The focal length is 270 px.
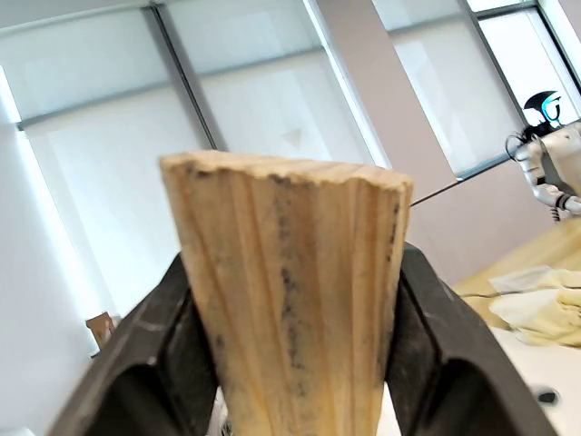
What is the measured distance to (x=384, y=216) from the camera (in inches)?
2.17

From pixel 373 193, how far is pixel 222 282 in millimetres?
36

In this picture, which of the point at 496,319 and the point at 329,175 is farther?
the point at 496,319

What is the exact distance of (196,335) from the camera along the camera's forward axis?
0.196 feet

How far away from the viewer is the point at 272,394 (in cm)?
6.8

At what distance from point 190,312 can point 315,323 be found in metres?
0.027

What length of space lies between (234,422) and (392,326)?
0.048 meters

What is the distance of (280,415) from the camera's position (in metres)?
0.070

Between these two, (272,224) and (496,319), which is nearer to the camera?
(272,224)

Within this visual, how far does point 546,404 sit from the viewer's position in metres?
0.396

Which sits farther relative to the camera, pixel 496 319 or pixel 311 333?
pixel 496 319

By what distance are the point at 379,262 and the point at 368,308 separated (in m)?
0.011

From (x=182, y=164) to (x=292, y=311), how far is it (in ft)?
0.124

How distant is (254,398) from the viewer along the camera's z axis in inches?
2.69

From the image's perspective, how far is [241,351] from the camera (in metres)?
0.064

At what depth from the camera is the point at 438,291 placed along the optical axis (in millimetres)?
61

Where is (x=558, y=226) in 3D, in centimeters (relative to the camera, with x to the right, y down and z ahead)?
(101.6, -0.3, 105.9)

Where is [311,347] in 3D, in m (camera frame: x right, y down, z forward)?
(0.004, 0.027, 0.063)

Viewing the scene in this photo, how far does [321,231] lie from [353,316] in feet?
0.068

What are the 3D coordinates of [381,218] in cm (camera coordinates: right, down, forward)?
(1.7, -0.2, 5.5)

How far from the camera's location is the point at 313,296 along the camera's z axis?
2.33 inches
